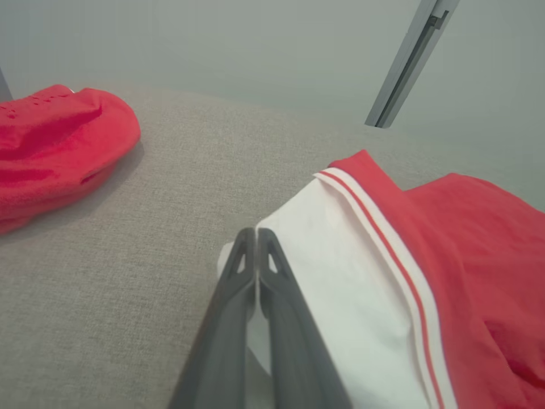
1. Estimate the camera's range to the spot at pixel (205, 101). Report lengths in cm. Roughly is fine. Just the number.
36
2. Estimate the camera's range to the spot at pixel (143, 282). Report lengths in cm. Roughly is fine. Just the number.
16
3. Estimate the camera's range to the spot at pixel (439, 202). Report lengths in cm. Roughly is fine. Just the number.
26
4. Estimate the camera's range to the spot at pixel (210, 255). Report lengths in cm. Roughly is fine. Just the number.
18
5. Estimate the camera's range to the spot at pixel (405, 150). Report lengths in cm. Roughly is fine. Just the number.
36
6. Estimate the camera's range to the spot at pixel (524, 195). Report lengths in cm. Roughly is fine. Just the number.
33
